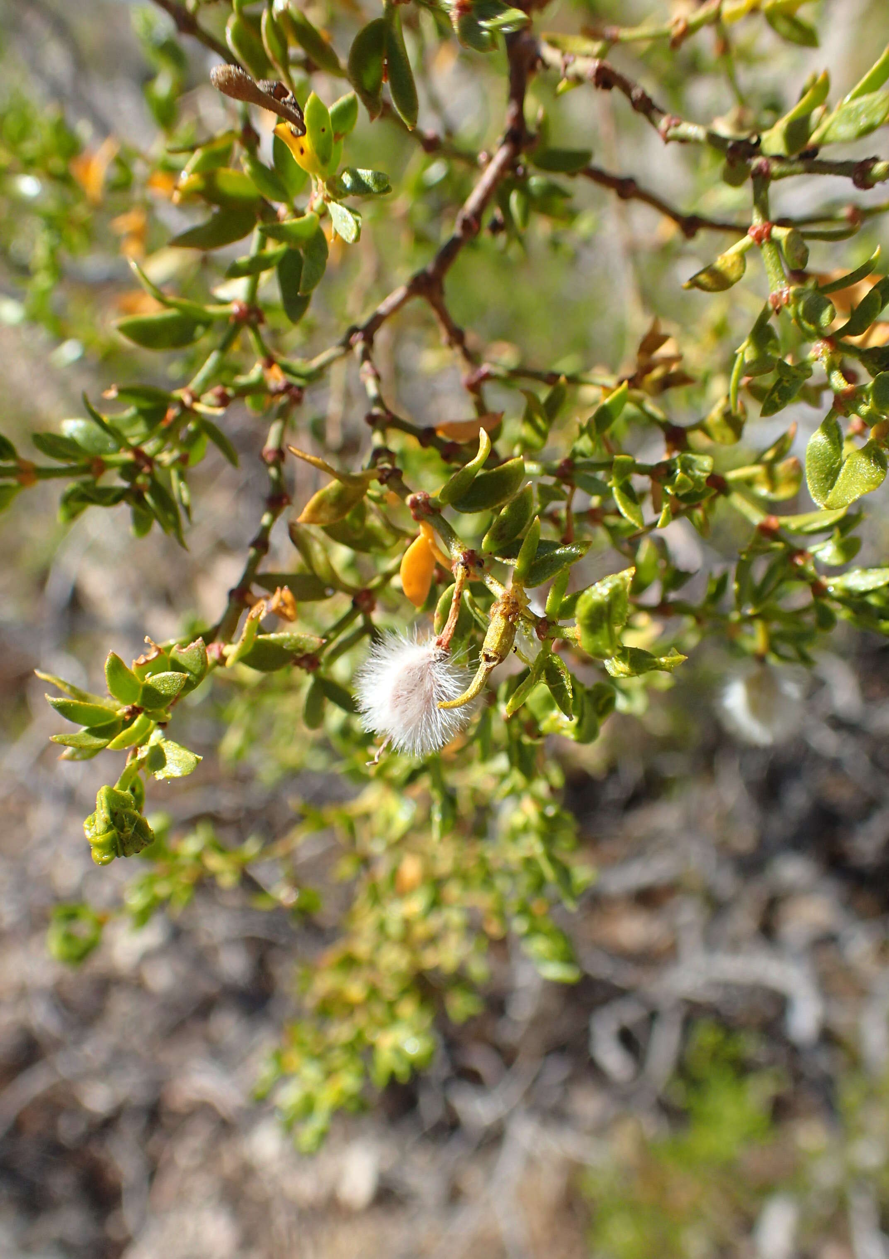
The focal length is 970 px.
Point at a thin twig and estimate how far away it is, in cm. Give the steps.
Location: (659, 203)
Opposite edges: (581, 170), (742, 234)
Size in the image = sqrt((742 - 581)**2 + (234 - 170)**2) = 173 px
Physical size ~ 2.0 cm
Depth = focal length * physical size / size in the image = 970 * 2.0 / 173 = 11.2 cm
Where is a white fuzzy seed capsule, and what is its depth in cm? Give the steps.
Location: (412, 694)
Opposite edges: (379, 640), (443, 745)
Size in the image = sqrt((443 - 379)**2 + (745 - 640)**2) = 123 px
Physical size ~ 1.1 cm
Depth = focal length * physical size / size in the image = 970 * 1.1 / 123 = 8.7 cm
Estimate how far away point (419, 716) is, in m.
0.086
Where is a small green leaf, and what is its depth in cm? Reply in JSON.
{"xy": [369, 64], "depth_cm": 8.0}
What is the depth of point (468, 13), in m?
0.078
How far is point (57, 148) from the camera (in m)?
0.140
